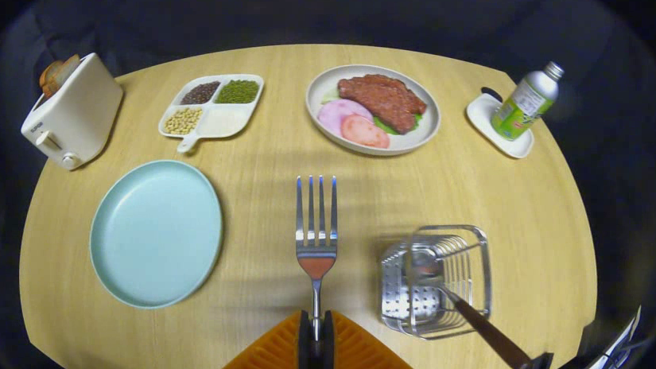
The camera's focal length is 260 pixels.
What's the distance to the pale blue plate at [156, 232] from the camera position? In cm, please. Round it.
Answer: 27cm
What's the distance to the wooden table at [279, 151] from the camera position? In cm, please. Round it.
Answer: 35cm
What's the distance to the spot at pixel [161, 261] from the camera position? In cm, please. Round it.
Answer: 26cm
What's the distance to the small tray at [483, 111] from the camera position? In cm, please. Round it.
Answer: 39cm
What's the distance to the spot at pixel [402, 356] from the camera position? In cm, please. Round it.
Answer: 21cm
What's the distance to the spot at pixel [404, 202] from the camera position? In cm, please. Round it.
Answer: 31cm
